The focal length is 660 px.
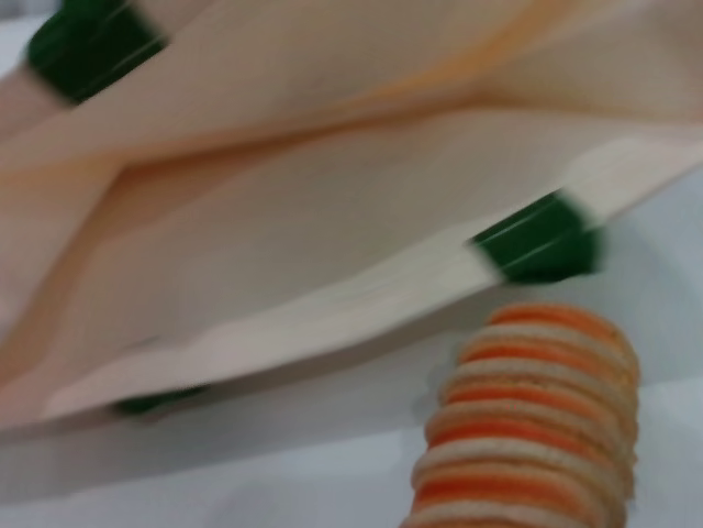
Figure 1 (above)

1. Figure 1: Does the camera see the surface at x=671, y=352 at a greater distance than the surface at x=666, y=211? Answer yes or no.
no
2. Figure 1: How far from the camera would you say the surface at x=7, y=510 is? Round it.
The camera is 26 centimetres from the surface at x=7, y=510.
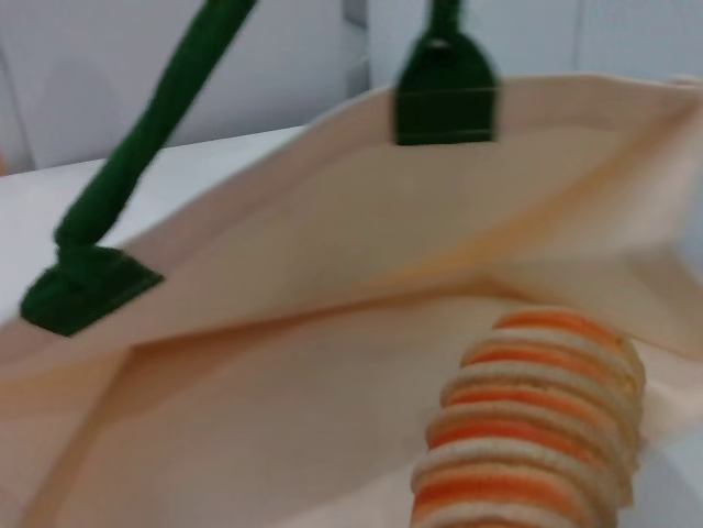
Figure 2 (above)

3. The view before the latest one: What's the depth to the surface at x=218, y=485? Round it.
Maybe 26 centimetres.
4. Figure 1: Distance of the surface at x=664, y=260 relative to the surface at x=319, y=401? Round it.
Around 16 centimetres, point to point.
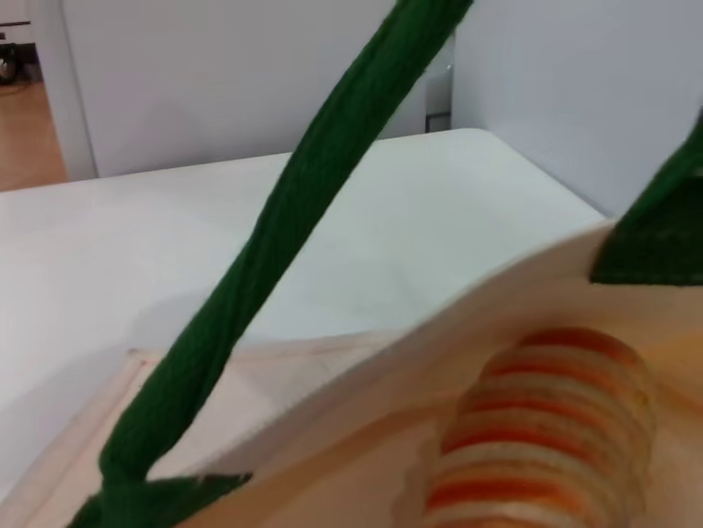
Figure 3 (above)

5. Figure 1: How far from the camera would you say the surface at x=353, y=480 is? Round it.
The camera is 25 centimetres from the surface at x=353, y=480.
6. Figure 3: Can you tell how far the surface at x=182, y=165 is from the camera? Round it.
69 centimetres, roughly.
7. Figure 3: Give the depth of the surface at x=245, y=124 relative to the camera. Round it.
It's roughly 70 centimetres from the lens.
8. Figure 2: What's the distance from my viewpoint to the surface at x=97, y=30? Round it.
About 66 centimetres from the camera.
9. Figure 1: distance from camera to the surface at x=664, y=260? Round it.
Roughly 29 centimetres from the viewpoint.
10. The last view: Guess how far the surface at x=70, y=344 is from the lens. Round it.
Somewhere near 43 centimetres.
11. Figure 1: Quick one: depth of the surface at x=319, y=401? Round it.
Estimated at 28 centimetres.
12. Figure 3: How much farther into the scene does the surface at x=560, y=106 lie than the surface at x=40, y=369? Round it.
The gap is 21 centimetres.
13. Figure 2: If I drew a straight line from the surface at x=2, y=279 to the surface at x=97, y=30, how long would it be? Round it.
Straight line: 29 centimetres.
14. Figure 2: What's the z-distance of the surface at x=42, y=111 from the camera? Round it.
It's 68 centimetres away.
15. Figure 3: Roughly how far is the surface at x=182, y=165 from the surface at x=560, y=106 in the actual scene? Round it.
About 38 centimetres apart.
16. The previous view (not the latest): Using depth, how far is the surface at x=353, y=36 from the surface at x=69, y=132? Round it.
Somewhere around 32 centimetres.
